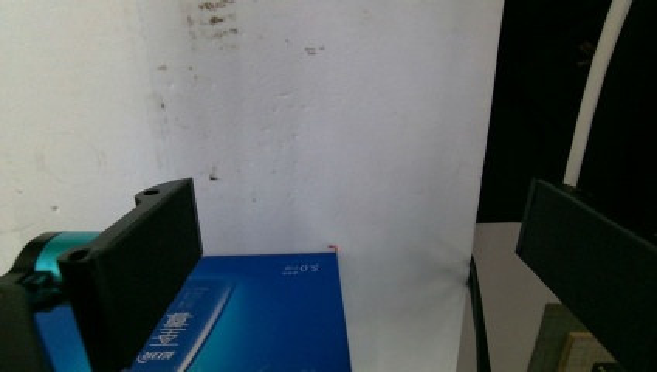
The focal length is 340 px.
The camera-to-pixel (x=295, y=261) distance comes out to 12.8 inches.
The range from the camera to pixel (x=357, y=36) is 11.0 inches.
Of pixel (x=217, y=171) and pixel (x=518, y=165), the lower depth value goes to pixel (x=217, y=171).
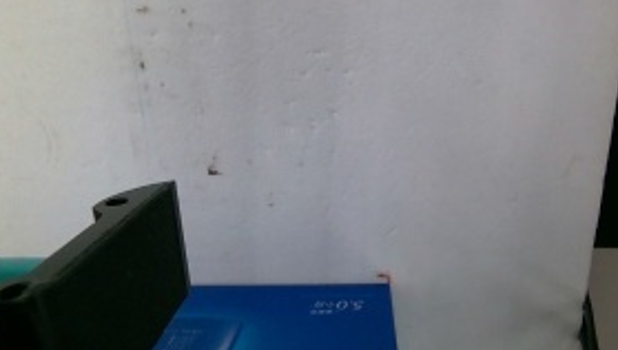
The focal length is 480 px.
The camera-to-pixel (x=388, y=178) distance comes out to 12.1 inches.
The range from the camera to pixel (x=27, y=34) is 11.9 inches.
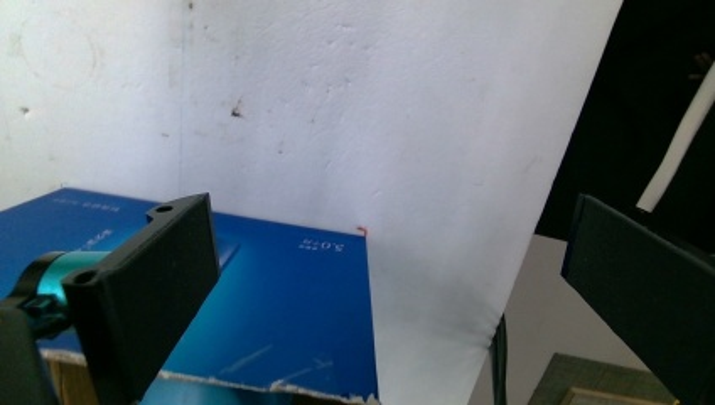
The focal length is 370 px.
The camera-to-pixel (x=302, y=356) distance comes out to 6.8 inches.
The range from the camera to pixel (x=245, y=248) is 10.0 inches.
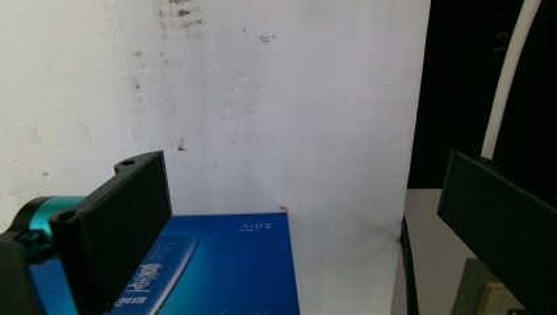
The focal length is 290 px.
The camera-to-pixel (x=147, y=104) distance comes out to 11.4 inches.
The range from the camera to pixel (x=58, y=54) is 10.7 inches.
